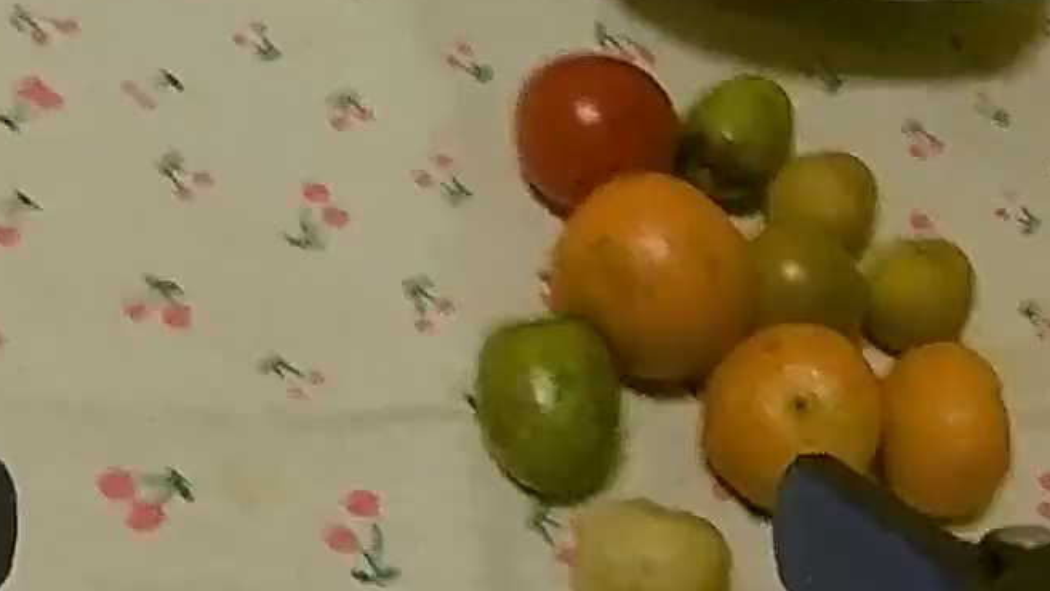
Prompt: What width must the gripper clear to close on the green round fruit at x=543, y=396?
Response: 0.027 m

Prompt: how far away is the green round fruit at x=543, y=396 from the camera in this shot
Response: 0.213 m

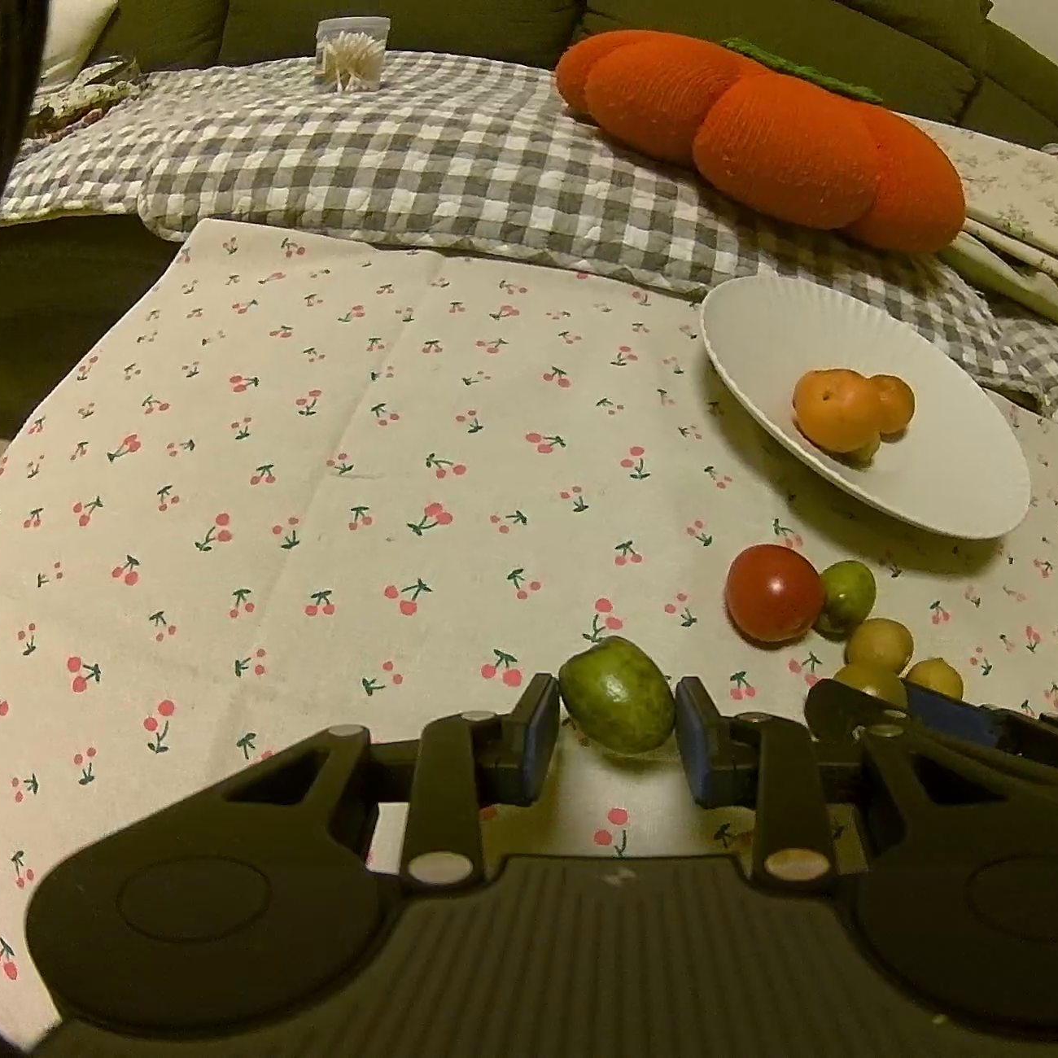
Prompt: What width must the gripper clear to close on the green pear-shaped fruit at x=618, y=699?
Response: 0.026 m

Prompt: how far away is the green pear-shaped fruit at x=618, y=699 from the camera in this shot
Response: 0.147 m

